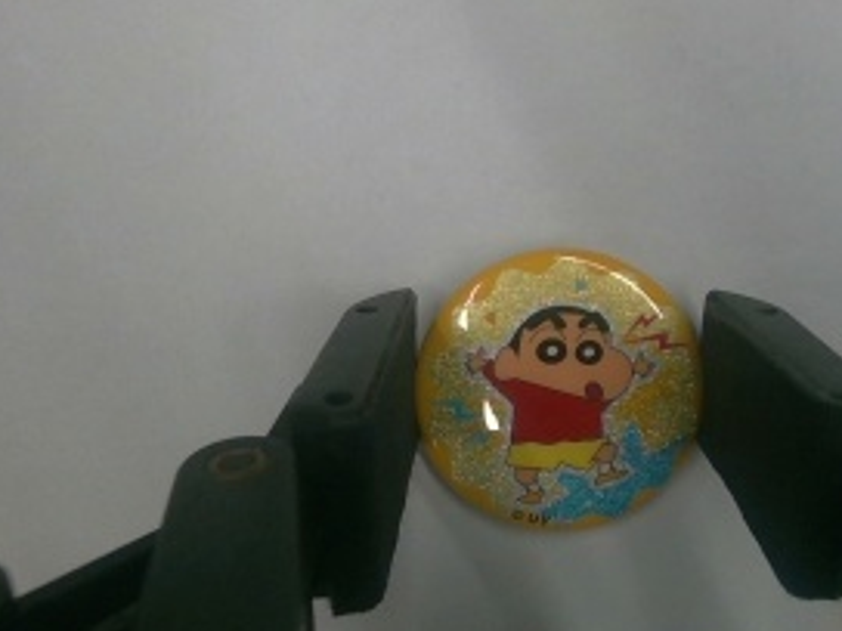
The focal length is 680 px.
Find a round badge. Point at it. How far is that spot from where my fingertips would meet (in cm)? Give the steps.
Where the fingertips would meet: pixel (538, 339), depth ~ 11.2 cm
Round badge: pixel (561, 354), depth ~ 10.1 cm
Ahead = object depth - fingertip depth = 10.1 - 11.2 = -1.1 cm
Right of the fingertips ~ 0.3 cm
Down from the fingertips ~ 0.2 cm
Distance = sqrt(ahead**2 + right**2 + down**2) = sqrt((-1.1)**2 + 0.3**2 + 0.2**2) = 1.2 cm
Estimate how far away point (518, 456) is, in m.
0.102
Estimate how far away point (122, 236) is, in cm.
10.7
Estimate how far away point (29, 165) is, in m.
0.106
